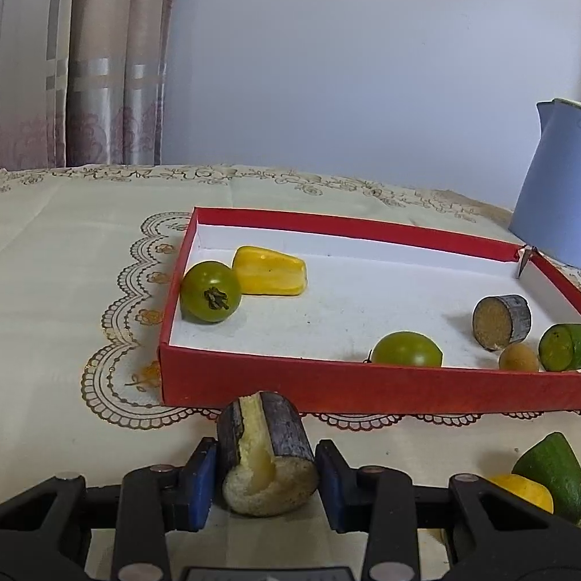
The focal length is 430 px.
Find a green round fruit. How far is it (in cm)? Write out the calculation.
Location: (212, 294)
Edges: (210, 261), (210, 322)
Span in pixels = 322 - 261 = 61 px
Physical span ≈ 3.4 cm
Depth = focal length * physical span / span in pixels = 430 * 3.4 / 61 = 24.0 cm
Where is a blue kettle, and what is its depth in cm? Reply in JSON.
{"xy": [571, 188], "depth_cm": 44.7}
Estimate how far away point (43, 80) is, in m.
0.622
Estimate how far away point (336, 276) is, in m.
0.316
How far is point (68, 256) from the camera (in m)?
0.305
